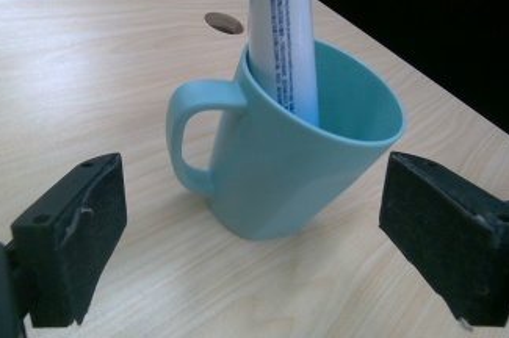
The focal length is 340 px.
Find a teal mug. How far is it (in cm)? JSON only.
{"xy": [285, 163], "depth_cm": 15.3}
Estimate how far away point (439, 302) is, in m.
0.223
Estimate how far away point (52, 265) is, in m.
0.064
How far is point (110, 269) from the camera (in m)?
0.173
